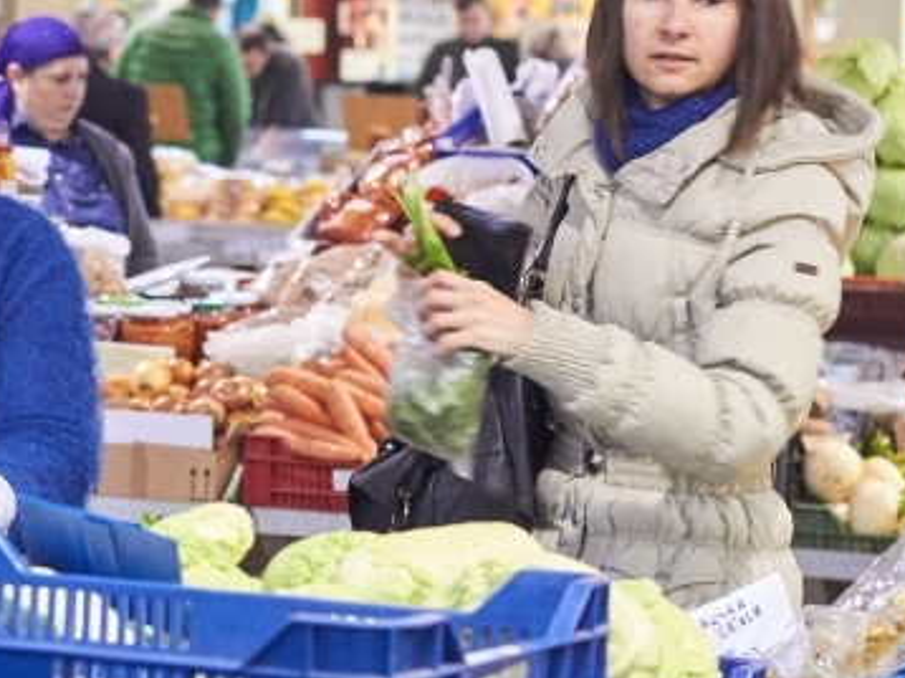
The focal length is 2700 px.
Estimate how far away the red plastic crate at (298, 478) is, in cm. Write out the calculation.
Edge pixels: (242, 460), (356, 468)
Physical span ~ 23.3 cm
Apparent span = sqrt((356 - 242)**2 + (468 - 460)**2) = 114 px
Depth = focal length * physical span / apparent span = 2700 * 23.3 / 114 = 551.8 cm
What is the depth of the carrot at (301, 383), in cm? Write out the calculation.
Edge pixels: (269, 371), (326, 389)
Physical span ~ 12.3 cm
Apparent span = sqrt((326 - 269)**2 + (389 - 371)**2) = 60 px
Depth = focal length * physical span / apparent span = 2700 * 12.3 / 60 = 553.5 cm
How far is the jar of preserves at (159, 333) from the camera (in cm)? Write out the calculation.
Edge pixels: (121, 318), (198, 340)
Physical span ~ 18.7 cm
Apparent span = sqrt((198 - 121)**2 + (340 - 318)**2) = 80 px
Depth = focal length * physical span / apparent span = 2700 * 18.7 / 80 = 631.1 cm
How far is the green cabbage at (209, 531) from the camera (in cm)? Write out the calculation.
Edge pixels: (151, 530), (250, 513)
Physical span ~ 11.0 cm
Apparent span = sqrt((250 - 151)**2 + (530 - 513)**2) = 100 px
Depth = focal length * physical span / apparent span = 2700 * 11.0 / 100 = 297.0 cm
